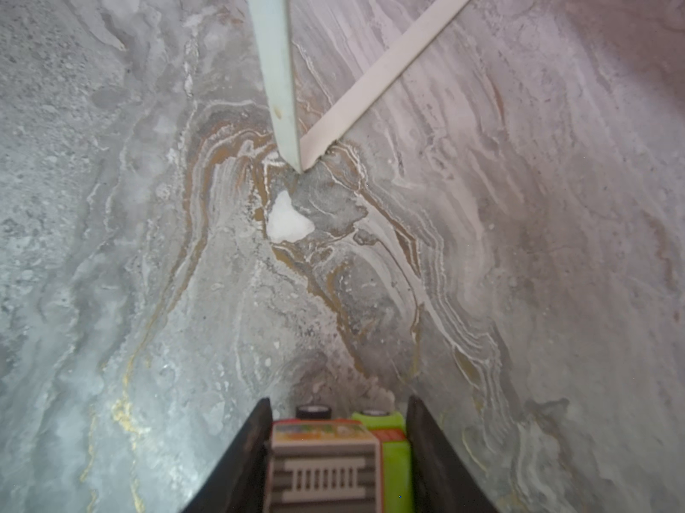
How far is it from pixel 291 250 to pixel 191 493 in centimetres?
9.0

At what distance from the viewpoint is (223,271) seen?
11.7 cm

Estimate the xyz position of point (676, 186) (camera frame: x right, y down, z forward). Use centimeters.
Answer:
(15.9, -3.1, 14.1)

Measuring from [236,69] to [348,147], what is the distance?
0.063 m

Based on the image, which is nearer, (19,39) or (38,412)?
(38,412)

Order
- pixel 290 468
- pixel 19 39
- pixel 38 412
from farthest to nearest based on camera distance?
pixel 19 39
pixel 38 412
pixel 290 468

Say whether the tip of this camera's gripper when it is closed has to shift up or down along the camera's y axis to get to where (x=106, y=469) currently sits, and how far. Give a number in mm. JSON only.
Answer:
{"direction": "down", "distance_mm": 22}

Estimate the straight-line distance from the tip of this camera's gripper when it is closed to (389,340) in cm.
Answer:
3.5

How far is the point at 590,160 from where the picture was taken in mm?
139

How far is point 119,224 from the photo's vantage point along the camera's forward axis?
116 mm

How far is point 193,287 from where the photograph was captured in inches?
4.51

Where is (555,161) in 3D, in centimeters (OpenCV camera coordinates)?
(10.0, -4.2, 13.7)

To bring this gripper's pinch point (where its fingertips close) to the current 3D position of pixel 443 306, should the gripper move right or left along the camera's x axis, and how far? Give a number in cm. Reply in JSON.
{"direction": "right", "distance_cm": 4.4}

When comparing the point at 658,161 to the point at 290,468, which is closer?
the point at 290,468

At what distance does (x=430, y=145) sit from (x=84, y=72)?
0.523 feet

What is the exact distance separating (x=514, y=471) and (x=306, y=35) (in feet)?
0.648

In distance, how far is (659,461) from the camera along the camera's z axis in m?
0.120

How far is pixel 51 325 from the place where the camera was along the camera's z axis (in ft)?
0.354

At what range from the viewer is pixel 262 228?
0.121 metres

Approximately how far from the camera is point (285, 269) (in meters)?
0.119

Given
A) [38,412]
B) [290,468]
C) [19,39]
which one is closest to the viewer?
[290,468]

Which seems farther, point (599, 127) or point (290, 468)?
point (599, 127)

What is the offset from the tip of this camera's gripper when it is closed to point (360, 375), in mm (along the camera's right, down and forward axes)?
(9, -5, 19)

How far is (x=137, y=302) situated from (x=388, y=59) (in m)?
0.149

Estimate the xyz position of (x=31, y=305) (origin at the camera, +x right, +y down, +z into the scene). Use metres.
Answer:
(-0.121, 0.018, 0.108)

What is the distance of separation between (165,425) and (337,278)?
3.25 inches

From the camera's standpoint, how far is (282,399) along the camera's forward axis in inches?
4.38
